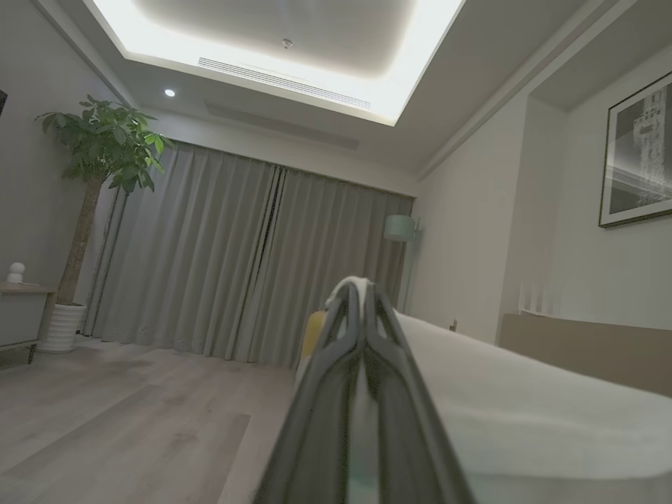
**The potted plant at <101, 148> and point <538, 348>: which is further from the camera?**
The potted plant at <101, 148>

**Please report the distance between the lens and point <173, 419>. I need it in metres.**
Roughly 1.79 meters

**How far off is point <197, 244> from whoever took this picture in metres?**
Roughly 3.47 meters

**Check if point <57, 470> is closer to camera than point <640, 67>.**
Yes

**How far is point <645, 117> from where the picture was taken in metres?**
Roughly 1.40 meters

